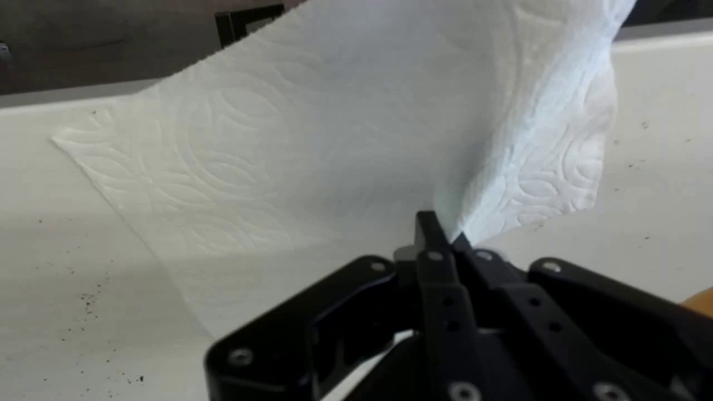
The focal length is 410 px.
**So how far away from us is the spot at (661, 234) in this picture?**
21.3 cm

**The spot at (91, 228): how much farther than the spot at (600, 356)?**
13.7 cm

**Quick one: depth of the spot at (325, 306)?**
10.2 cm

